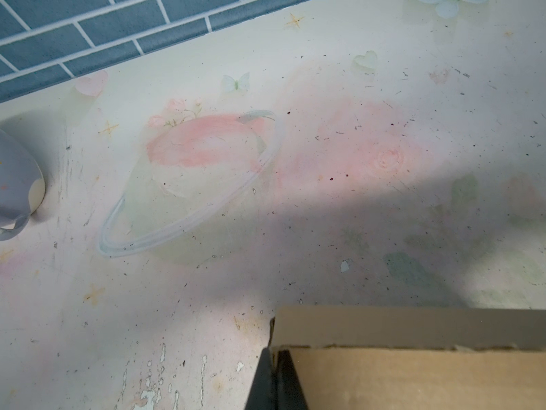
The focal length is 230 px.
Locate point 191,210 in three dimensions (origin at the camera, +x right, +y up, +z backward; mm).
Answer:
(-103, -9, -290)

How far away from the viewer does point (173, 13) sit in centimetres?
40.1

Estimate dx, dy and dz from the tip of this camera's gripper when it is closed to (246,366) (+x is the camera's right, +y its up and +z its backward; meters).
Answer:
(-0.026, -0.095, -0.133)

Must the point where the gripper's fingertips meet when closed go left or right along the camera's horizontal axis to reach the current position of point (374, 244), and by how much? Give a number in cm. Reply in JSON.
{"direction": "right", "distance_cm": 11.6}

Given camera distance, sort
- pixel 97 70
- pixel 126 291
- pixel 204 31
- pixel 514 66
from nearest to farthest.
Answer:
pixel 126 291
pixel 514 66
pixel 97 70
pixel 204 31

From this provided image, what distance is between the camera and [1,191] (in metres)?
0.249

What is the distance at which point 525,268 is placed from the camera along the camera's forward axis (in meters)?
0.239

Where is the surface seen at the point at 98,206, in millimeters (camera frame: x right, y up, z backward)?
(-228, -3, -302)

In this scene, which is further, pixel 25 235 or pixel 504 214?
pixel 25 235

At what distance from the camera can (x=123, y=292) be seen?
25.9 centimetres

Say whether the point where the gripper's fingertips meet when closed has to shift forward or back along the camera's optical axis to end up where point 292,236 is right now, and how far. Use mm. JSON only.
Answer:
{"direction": "forward", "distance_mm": 179}

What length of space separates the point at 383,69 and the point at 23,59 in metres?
0.555

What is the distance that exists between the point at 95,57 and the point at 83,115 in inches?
4.68

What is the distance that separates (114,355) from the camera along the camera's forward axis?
235 millimetres

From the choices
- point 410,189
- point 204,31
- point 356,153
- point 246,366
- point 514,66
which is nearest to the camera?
point 246,366

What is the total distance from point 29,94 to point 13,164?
0.198 m

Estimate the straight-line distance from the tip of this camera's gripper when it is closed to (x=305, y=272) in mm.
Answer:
168

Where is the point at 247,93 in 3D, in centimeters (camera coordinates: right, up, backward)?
(-3.8, 15.2, -35.4)

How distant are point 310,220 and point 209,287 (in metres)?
0.136

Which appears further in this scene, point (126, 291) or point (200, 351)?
point (126, 291)

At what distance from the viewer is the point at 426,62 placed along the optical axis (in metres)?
0.351

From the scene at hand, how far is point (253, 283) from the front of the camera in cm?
25.2

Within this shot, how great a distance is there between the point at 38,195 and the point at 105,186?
77mm

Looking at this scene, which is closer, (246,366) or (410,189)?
(246,366)

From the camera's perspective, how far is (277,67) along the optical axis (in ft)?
1.211

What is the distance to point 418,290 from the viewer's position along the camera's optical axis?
0.780ft

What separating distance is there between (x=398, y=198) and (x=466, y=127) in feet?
0.448
